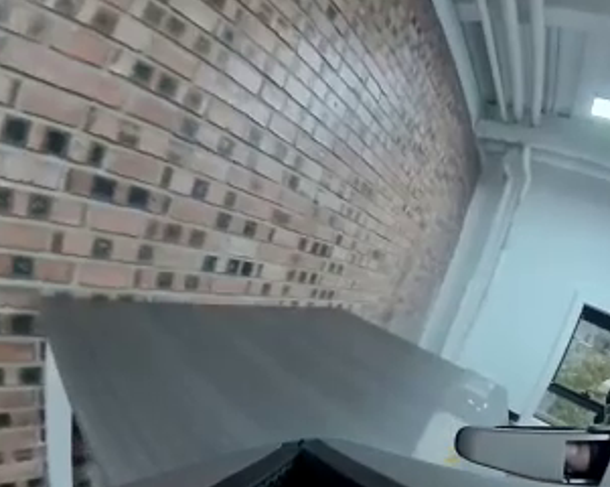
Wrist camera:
### Which one is farther, camera-wise: pixel <454, 236> or pixel <377, 39>?
Pixel <454, 236>

### Which is farther away in this picture, pixel <434, 287> or pixel <398, 341>?
Pixel <434, 287>

### Judging from the image, how far is pixel <454, 236> from pixel <400, 368>? [millimeters]
2360 millimetres

### pixel <319, 325> further than 400 millimetres from cam
Yes

### How much distance lies between pixel <434, 287> and pixel <398, 341>, point to point? [millimeters]
1894 millimetres

